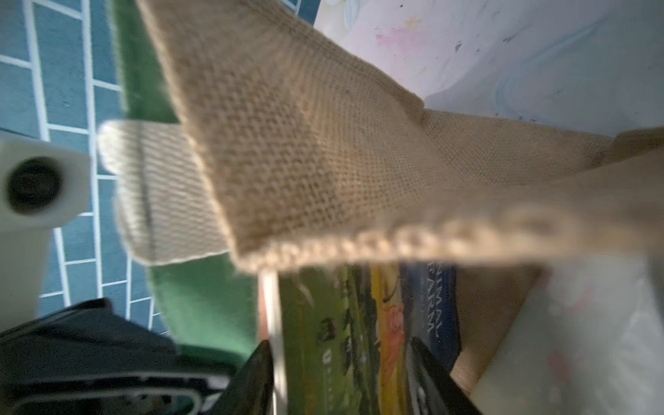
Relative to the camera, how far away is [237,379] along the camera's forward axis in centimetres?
7.2

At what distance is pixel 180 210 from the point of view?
0.073 metres

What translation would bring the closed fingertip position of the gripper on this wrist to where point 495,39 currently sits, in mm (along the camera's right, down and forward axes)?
(142, -193, 111)

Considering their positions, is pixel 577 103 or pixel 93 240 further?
pixel 93 240

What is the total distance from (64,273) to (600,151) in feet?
2.279

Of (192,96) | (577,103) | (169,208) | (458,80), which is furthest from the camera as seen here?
(458,80)

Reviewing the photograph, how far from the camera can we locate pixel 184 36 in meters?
0.052

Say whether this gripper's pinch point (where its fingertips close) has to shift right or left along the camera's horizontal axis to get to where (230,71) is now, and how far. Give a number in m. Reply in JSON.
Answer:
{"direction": "left", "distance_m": 0.026}

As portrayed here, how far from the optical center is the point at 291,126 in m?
0.064

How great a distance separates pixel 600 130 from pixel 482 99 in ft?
0.275

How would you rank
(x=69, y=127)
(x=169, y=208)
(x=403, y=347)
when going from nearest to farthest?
1. (x=169, y=208)
2. (x=403, y=347)
3. (x=69, y=127)

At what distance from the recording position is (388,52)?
0.278 metres

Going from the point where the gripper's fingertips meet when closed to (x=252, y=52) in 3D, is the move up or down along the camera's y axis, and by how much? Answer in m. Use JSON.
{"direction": "up", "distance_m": 0.091}

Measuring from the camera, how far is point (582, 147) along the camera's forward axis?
0.554ft

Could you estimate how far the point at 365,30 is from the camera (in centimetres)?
30.0

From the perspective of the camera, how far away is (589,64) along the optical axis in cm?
16.8

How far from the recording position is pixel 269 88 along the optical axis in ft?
0.205

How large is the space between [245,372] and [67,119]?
0.407 metres

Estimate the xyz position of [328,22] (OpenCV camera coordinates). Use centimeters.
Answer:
(-0.8, -26.6, 34.8)

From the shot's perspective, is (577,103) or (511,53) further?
(511,53)

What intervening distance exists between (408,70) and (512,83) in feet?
0.342

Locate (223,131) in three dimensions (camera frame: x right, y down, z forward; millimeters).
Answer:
(-26, -18, 54)

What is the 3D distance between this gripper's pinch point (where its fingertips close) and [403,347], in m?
0.033

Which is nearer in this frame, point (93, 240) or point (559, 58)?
point (559, 58)

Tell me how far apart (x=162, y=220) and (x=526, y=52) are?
0.274 m

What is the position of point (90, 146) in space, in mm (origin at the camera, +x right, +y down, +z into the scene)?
(-335, -86, 321)

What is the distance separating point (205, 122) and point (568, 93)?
24.9 cm
